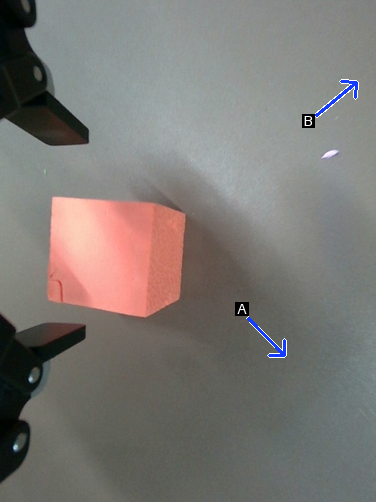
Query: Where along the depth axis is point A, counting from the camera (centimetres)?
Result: 19.6
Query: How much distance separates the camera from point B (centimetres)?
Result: 18.0
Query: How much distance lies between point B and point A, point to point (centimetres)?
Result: 17.3
